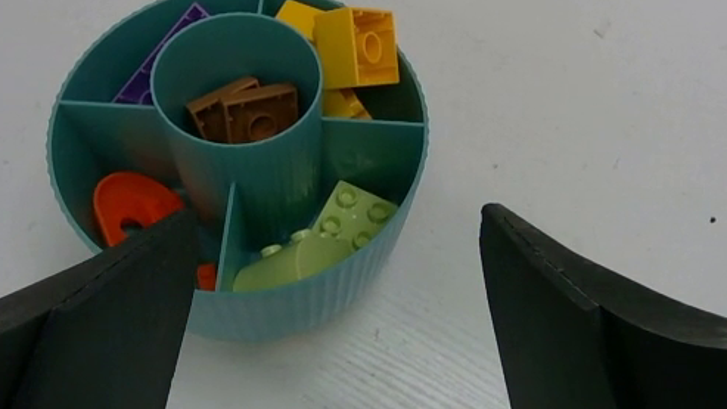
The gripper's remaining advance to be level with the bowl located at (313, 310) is 1.6cm.
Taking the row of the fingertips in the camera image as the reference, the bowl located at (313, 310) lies below it.
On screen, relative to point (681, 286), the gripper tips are higher.
